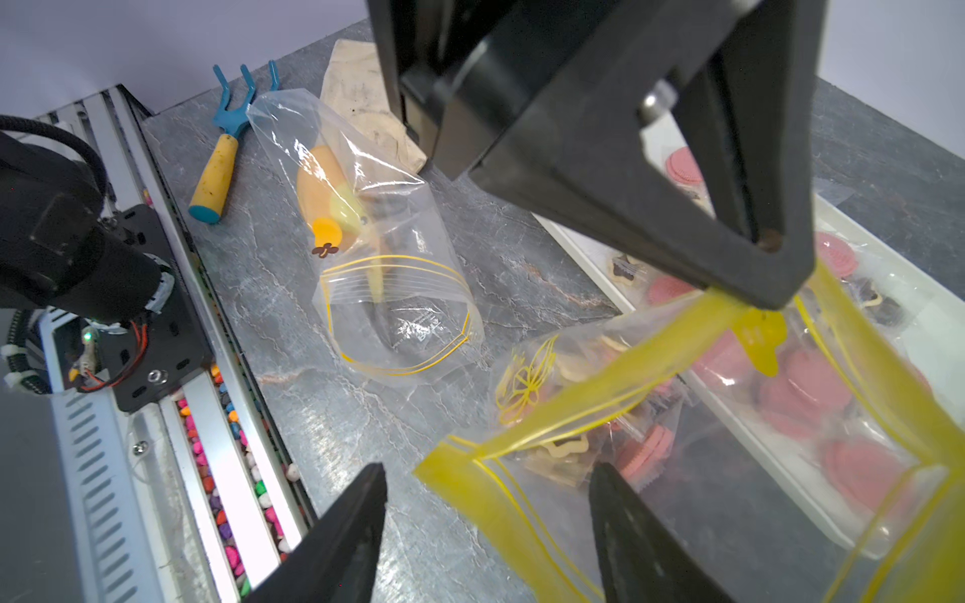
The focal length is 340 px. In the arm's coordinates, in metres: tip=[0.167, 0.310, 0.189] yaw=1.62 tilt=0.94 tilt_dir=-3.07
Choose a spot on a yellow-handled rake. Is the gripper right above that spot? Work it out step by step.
Yellow-handled rake: pixel (219, 167)
Going straight down, the gripper lands at: (491, 481)
Gap right in the picture ≈ -0.289 m
Gap up in the picture ≈ 0.272 m
Picture right, in the arm's axes = (cos(yaw), sin(yaw)) = (cos(1.62), sin(1.62)) = (-0.049, 0.999)
Picture up, in the arm's axes = (-sin(yaw), cos(yaw)) = (-0.999, -0.049)
Move = gap right · picture right + gap up · picture up = -0.289 · (-0.049, 0.999) + 0.272 · (-0.999, -0.049) = (-0.258, -0.302) m
Target = tip + move = (0.167, 0.310) + (-0.258, -0.302) = (-0.091, 0.008) m
Distance to move = √((-0.258)² + (-0.302)²) = 0.397 m
Lined up (within 0.02 m)? 0.397 ≥ 0.02, so no
